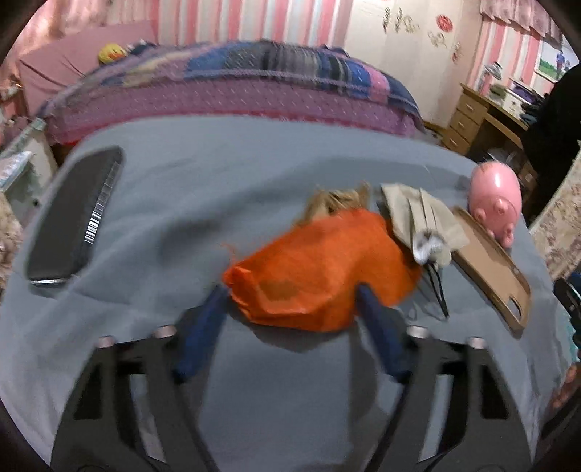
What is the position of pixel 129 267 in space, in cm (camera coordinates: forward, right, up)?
(11.1, -10.0, -2.3)

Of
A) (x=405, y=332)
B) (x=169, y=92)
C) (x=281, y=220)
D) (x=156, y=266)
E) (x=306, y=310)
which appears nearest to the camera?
(x=405, y=332)

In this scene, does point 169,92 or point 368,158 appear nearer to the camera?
point 368,158

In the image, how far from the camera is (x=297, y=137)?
22.1 cm

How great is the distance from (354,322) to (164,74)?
40.18 inches

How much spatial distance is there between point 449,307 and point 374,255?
0.276ft

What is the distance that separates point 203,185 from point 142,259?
0.071 meters

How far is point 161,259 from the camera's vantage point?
122mm

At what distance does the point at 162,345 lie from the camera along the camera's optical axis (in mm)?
61

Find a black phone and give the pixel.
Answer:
[72,214]

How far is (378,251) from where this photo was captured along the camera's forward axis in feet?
0.376

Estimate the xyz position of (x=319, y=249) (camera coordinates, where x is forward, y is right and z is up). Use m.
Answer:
(0.106, 0.014, -0.009)

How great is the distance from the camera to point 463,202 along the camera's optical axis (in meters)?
0.212

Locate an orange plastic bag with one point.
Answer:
(320,268)

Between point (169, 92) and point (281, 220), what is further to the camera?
point (169, 92)

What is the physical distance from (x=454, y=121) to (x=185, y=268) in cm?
235.0

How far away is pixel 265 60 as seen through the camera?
68.8cm

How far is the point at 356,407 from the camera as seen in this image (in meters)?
0.085

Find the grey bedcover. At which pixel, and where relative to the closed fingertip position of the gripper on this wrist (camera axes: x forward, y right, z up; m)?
[188,188], offset (0.024, -0.076, 0.066)

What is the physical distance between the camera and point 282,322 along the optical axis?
102 millimetres
